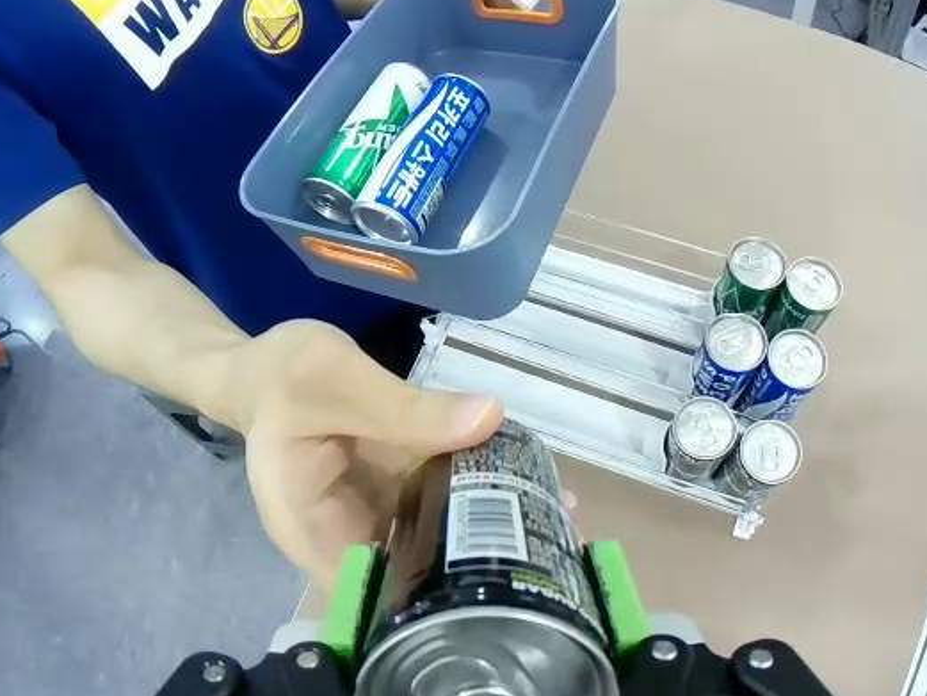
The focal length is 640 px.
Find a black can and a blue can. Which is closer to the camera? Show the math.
Black can: at (486, 677), depth ≈ 10.2 cm
Blue can: at (403, 193), depth ≈ 40.8 cm
Compare the depths: 10.2 < 40.8
Answer: black can
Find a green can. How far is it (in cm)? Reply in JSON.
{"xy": [331, 187], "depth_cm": 42.1}
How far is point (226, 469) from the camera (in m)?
1.622
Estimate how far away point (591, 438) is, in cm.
61.9
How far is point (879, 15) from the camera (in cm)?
166.2
